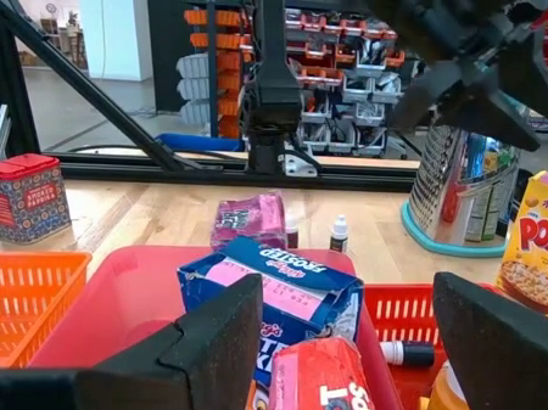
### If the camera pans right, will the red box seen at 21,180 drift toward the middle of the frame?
No

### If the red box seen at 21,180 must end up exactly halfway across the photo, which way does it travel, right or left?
Right

